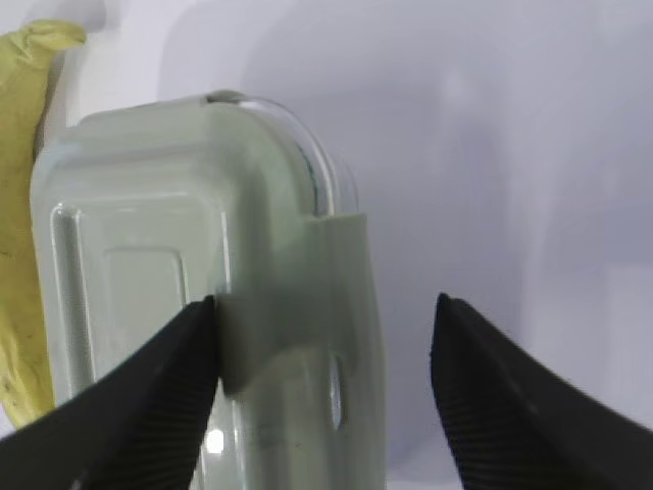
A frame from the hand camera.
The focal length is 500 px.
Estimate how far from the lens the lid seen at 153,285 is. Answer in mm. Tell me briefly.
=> The estimated depth of the lid seen at 153,285 from the camera is 129 millimeters.
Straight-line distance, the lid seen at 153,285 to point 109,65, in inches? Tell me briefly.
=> Measured point to point, the lid seen at 153,285 and point 109,65 are 4.9 inches apart.
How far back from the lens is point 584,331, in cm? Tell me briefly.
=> The camera sees point 584,331 at a depth of 14.2 centimeters.
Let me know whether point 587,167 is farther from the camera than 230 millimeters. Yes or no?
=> No.
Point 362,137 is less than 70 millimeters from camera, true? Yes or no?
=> No.
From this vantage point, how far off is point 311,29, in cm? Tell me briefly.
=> The depth of point 311,29 is 16.7 centimeters.
